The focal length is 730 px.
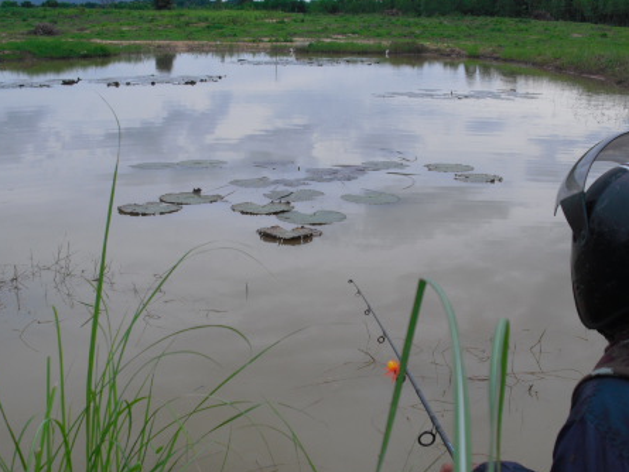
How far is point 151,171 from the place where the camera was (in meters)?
7.31

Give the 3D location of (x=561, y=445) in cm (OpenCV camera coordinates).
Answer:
(39, 33, 111)

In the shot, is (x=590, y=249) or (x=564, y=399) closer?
(x=590, y=249)

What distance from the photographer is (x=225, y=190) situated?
6.54 meters

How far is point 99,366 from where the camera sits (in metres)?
3.33

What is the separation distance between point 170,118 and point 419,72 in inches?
465

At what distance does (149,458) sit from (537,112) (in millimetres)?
10574

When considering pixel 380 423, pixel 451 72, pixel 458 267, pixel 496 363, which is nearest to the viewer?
pixel 496 363

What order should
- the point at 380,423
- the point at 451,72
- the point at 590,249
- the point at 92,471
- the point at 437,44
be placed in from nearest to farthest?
the point at 590,249 < the point at 92,471 < the point at 380,423 < the point at 451,72 < the point at 437,44

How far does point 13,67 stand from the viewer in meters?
21.5

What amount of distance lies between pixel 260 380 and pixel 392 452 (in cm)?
76

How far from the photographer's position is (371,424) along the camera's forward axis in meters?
2.93

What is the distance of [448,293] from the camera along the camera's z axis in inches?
165

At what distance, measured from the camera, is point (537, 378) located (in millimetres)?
3283

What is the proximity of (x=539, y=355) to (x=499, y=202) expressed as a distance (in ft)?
9.23

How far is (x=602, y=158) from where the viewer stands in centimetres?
163

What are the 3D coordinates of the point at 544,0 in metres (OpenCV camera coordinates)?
(17.97, -18.31, 57.31)

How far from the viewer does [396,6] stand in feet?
205

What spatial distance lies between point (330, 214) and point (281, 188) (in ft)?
3.33

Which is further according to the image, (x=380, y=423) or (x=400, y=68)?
(x=400, y=68)

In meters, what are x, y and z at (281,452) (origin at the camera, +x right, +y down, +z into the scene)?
(-0.12, 0.83, 2.74)

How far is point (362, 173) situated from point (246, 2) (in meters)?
74.4

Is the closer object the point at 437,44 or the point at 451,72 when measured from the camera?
the point at 451,72
